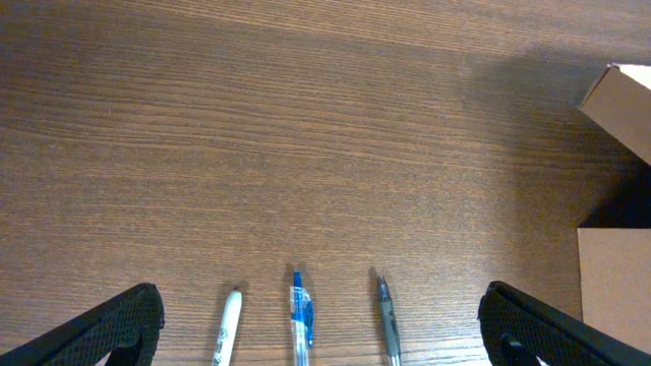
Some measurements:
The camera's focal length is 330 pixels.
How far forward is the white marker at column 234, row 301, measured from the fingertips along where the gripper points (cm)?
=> 10.1
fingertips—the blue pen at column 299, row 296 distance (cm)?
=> 14.9
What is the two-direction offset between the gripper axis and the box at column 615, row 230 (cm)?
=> 22.2 right, then 7.0 down
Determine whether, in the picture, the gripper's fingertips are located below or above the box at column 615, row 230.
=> Below.
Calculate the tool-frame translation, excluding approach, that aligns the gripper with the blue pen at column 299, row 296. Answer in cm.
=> 1.9 left, then 10.4 down
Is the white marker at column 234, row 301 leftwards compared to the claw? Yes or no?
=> Yes.
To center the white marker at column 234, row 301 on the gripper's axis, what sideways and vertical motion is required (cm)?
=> 6.4 left, then 10.4 down
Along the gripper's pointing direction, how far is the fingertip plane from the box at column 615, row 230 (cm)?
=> 13.9
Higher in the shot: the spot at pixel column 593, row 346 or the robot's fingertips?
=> The robot's fingertips.
